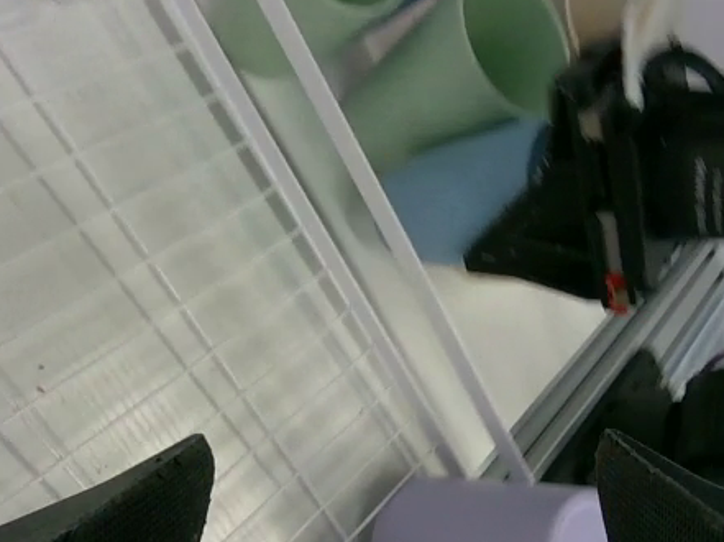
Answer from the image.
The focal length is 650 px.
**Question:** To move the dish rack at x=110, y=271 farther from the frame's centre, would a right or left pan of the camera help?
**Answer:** right

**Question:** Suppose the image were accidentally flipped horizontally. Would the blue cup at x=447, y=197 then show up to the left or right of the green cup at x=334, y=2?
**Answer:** left

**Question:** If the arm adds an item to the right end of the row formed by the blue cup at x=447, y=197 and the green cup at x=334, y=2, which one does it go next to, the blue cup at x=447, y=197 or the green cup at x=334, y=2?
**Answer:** the blue cup

